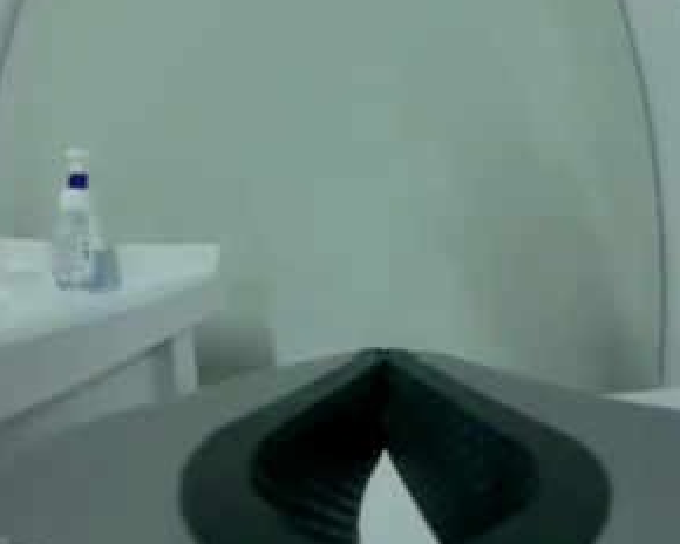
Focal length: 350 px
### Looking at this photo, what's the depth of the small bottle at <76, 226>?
40.0 cm

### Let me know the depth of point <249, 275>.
62.3 cm

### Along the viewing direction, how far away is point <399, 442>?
11.0 cm

